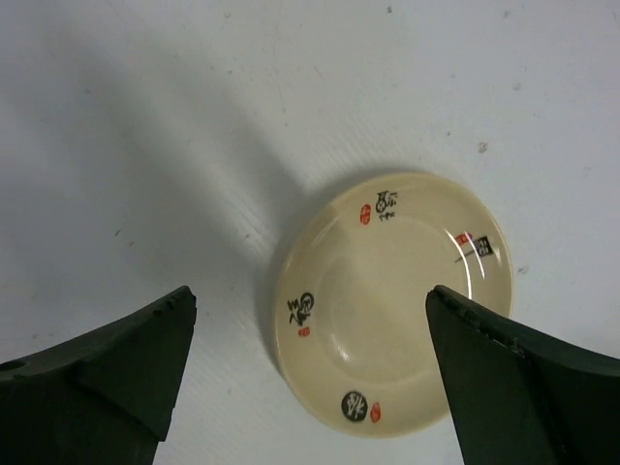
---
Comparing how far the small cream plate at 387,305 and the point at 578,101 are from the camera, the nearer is the small cream plate at 387,305.
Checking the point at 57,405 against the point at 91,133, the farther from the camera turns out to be the point at 91,133.
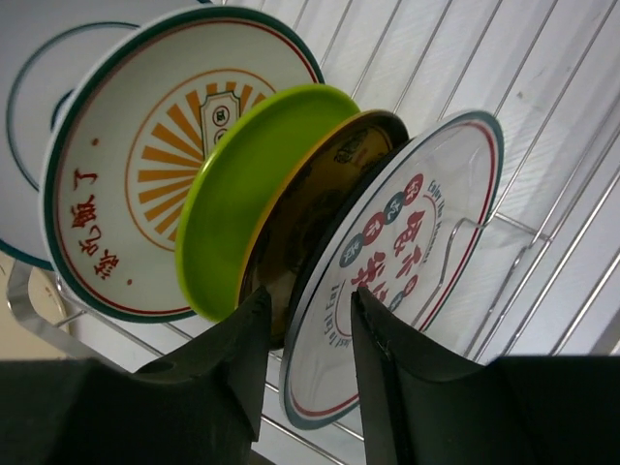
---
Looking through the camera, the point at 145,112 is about 6.4 inches away.
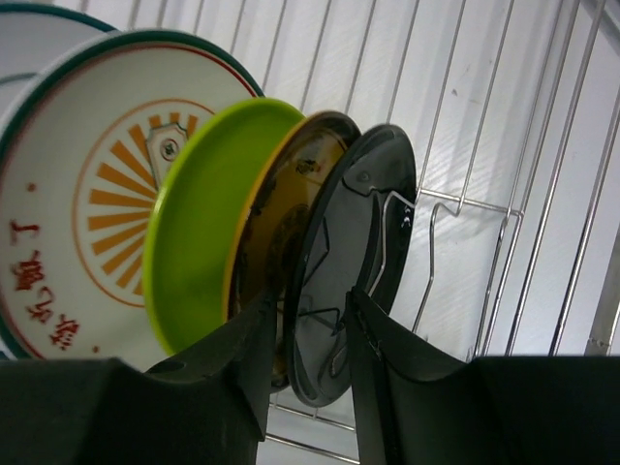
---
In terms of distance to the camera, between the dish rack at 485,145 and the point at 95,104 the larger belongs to the dish rack at 485,145.
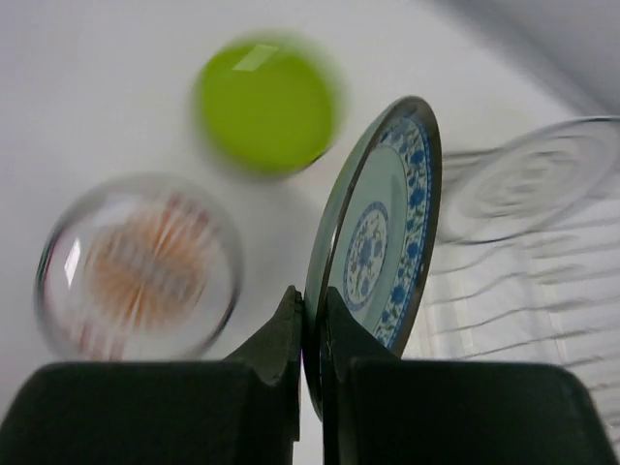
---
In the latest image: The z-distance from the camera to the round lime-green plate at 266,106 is 16.2 inches.
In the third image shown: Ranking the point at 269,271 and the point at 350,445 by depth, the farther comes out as the point at 350,445.
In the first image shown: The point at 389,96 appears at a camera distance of 8.0 inches.
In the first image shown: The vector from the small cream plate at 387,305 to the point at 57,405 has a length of 6.7 inches.
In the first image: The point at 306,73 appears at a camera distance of 7.4 inches.
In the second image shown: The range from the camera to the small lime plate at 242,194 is 7.2 inches.
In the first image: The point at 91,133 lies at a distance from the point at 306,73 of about 4.0 inches.
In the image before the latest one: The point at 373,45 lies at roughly 10.9 inches from the camera.
